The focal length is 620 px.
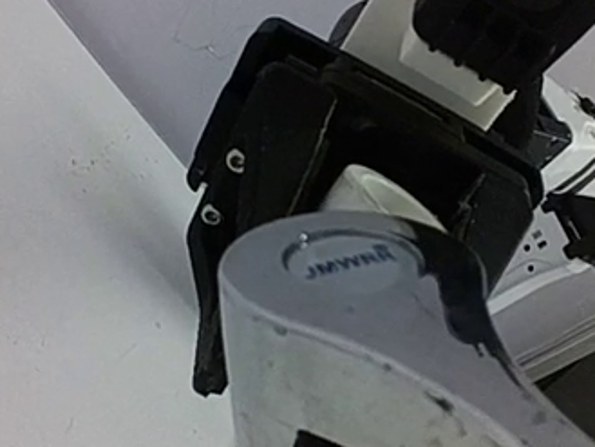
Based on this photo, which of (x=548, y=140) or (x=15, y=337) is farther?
(x=15, y=337)

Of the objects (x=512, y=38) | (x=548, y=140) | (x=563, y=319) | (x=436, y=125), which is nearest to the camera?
(x=512, y=38)

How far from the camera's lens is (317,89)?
15.6 cm

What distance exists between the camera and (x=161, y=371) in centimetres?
54.9

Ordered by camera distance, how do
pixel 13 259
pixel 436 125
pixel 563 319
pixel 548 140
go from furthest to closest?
1. pixel 563 319
2. pixel 13 259
3. pixel 548 140
4. pixel 436 125

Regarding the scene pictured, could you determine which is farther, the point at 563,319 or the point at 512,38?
the point at 563,319

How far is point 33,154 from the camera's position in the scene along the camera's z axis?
552 mm

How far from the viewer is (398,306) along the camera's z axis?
0.064m

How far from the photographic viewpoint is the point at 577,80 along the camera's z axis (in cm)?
62.9

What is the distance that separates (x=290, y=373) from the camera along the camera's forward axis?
0.206ft

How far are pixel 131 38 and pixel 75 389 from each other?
1.437 feet

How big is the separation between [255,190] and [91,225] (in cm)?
47.1

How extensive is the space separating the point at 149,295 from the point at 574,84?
0.510 metres

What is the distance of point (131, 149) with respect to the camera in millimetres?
681

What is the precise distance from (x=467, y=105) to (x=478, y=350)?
0.122 m

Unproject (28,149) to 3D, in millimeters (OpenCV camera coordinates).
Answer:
(-259, -67, 550)

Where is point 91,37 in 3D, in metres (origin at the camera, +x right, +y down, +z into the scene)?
(-0.257, -0.225, 0.708)

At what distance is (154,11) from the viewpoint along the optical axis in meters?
0.695

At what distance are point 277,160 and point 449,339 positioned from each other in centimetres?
9.3

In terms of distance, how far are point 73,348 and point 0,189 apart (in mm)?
153

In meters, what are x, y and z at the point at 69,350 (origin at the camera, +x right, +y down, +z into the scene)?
(-0.188, 0.105, 0.479)

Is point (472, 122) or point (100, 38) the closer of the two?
point (472, 122)

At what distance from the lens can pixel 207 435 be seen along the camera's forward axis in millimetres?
550
